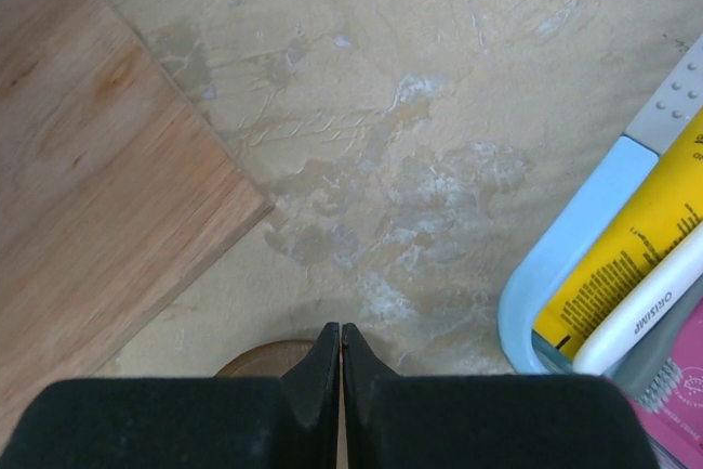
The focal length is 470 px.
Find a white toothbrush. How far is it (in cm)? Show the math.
Pixel: (685, 263)
Edge pixels: (677, 246), (702, 271)
Apparent span = sqrt((702 - 677)^2 + (271 - 246)^2) = 35 px
Physical span: about 1.1 cm
Depth = focal length * physical span / apparent span = 470 * 1.1 / 35 = 14.8 cm
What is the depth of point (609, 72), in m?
0.204
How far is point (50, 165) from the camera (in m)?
0.253
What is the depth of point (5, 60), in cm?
27.6
